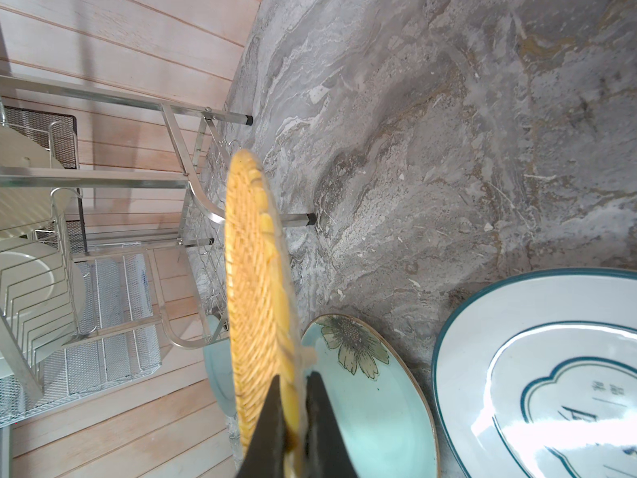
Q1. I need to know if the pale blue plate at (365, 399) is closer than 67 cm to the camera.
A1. Yes

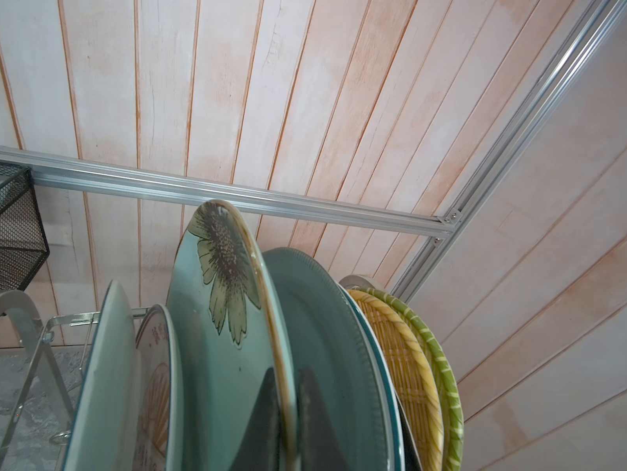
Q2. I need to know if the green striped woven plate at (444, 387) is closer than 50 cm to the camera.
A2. Yes

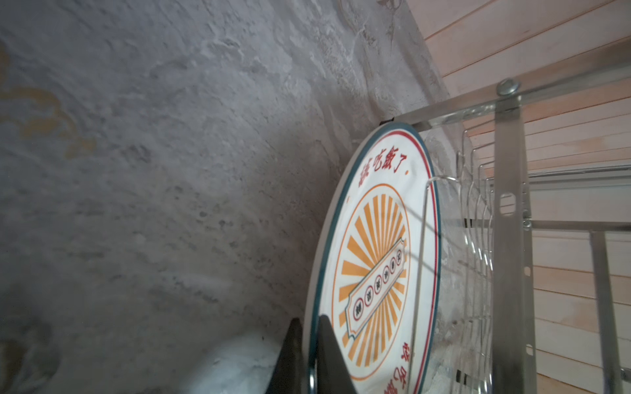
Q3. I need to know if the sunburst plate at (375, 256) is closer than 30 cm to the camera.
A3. Yes

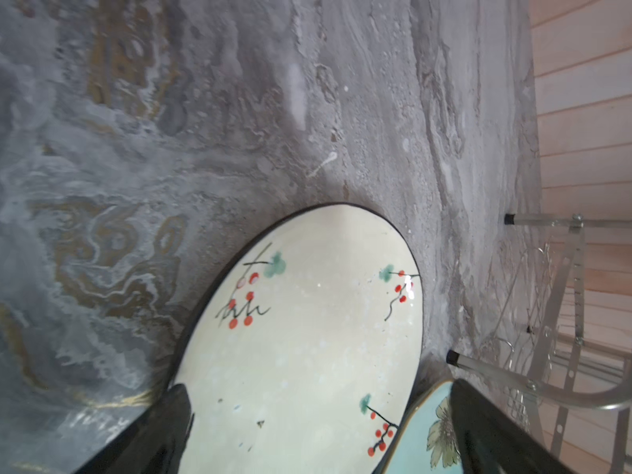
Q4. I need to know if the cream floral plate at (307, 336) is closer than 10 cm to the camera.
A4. No

